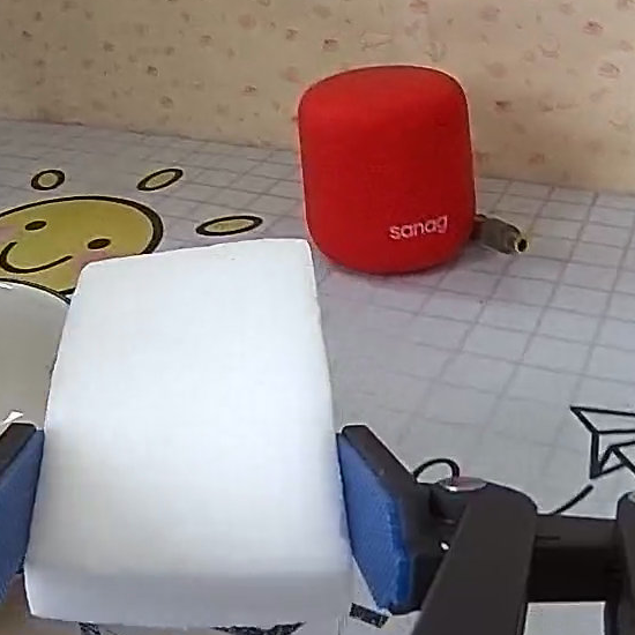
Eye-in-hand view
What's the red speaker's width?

The red speaker: about 7.6 cm.

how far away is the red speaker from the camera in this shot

Depth: 35.2 cm.

